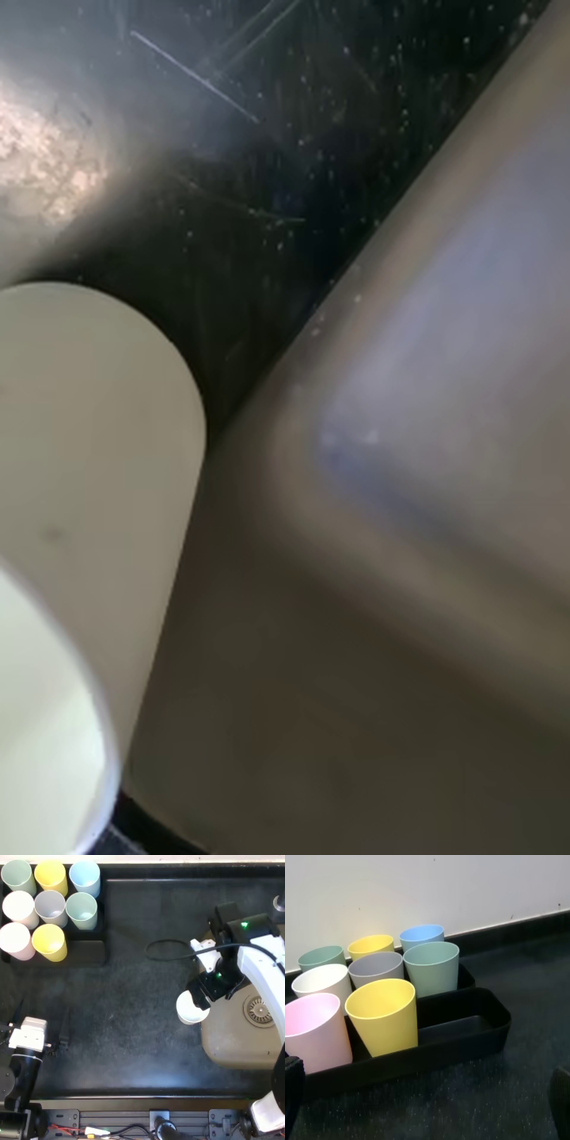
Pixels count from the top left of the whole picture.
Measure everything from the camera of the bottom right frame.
Depth difference? the tray seen at (483, 1016) vs. the spot at (338, 1059). Measure in millimeters. Answer: 78 millimeters.
Tell me the distance from the viewpoint to the white wall seen at (402, 886). Measure in millimeters. Answer: 440 millimeters.
Need depth of the spot at (550, 969) from the camera. Measure in millimeters. Answer: 442 millimeters.
What distance is the spot at (405, 960) from the camera at? Measure in millimeters. Answer: 363 millimeters.
What's the camera's distance to the spot at (510, 966)? Measure in millimeters. Answer: 465 millimeters.
